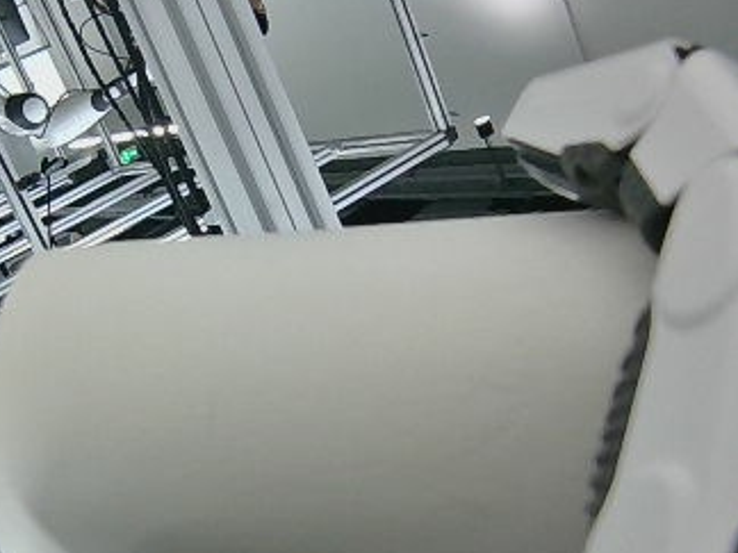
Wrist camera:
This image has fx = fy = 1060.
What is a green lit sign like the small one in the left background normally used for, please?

Marking an emergency exit

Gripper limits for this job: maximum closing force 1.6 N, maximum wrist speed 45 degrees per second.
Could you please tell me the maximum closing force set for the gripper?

1.6 N

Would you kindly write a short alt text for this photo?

A white robotic finger beside a large, smooth, pale object, with metal framing in the background.

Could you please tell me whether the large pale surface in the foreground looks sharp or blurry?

Somewhat soft and blurry

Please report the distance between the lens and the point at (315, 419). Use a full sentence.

From the look of it, the point at (315, 419) is 4.8 inches from the camera.

